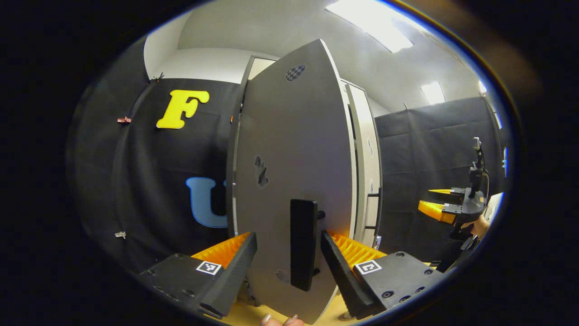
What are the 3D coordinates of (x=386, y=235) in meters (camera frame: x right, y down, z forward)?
(1.114, 0.903, 1.195)

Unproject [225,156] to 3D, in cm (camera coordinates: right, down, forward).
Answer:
(-35.1, -5.5, 75.0)

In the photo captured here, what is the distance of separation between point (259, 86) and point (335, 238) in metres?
0.353

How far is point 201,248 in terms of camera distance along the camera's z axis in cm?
57.6

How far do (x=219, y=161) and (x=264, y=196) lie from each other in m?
0.613

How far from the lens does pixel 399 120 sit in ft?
3.968

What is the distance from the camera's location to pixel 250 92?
0.314 meters

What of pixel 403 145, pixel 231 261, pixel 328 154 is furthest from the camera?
pixel 403 145

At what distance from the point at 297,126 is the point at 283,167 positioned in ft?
0.223

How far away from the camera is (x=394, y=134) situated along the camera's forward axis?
127.4cm

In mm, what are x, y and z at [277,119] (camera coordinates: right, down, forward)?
(-18, -86, 224)

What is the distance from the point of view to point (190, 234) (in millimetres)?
563

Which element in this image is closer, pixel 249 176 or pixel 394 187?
pixel 249 176

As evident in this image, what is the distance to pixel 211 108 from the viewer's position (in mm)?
735

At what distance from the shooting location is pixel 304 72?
0.192 m

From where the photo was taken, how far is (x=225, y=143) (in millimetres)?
760

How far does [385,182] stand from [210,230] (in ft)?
5.498

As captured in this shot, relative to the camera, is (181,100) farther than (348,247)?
Yes

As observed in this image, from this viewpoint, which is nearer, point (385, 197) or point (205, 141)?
point (205, 141)

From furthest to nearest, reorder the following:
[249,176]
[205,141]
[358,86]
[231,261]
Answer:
[205,141] > [358,86] > [249,176] > [231,261]

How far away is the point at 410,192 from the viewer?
1.099 meters

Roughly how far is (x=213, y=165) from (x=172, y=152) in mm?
258

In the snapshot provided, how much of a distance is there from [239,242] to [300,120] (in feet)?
0.599
